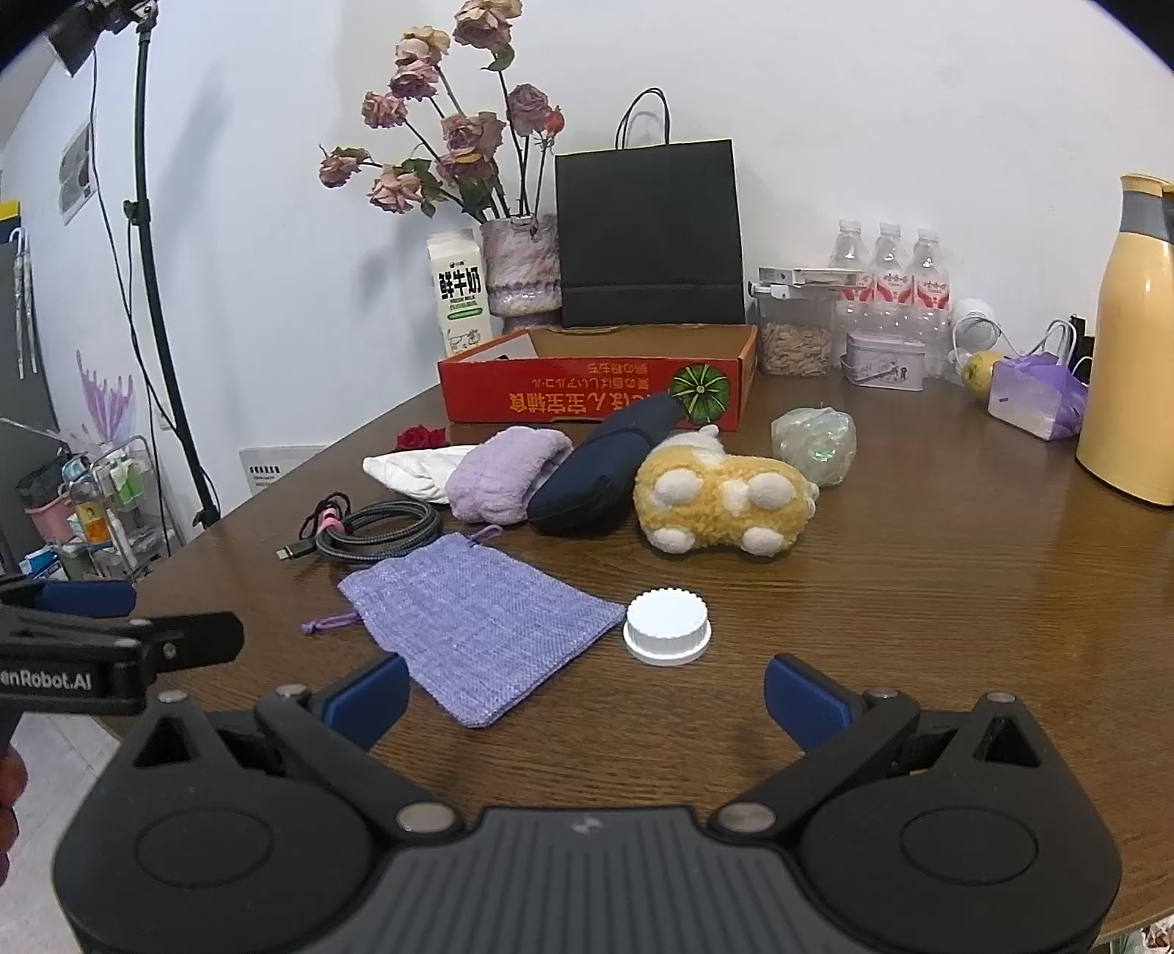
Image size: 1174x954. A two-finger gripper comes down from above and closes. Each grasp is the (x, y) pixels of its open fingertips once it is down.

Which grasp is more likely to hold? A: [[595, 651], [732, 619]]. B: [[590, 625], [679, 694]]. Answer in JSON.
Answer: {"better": "A", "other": "slips"}

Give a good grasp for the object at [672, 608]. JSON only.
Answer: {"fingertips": [[601, 637], [732, 635]]}

